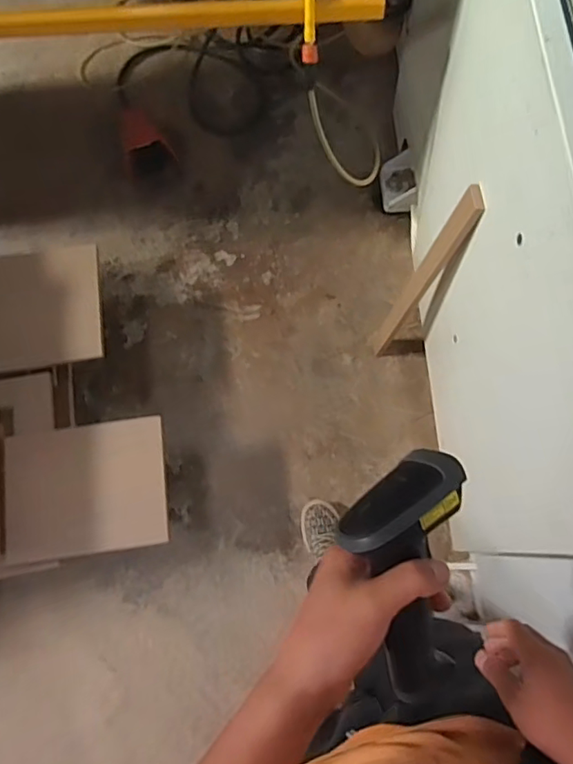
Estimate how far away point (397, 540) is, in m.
0.351
